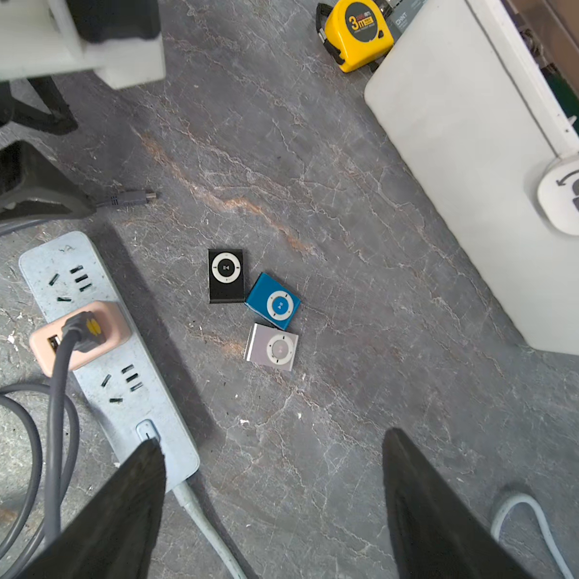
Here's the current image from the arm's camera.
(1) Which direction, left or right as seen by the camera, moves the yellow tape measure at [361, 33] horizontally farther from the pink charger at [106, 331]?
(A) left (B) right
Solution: (B)
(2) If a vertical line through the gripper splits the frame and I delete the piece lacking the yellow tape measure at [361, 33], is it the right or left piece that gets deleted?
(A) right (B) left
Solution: (B)
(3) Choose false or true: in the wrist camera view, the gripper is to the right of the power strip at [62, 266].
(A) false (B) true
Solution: (B)
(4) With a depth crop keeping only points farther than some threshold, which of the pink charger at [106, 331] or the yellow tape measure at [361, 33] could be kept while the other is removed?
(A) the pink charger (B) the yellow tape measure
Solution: (B)
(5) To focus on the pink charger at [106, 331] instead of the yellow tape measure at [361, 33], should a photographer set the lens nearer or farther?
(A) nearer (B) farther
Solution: (A)
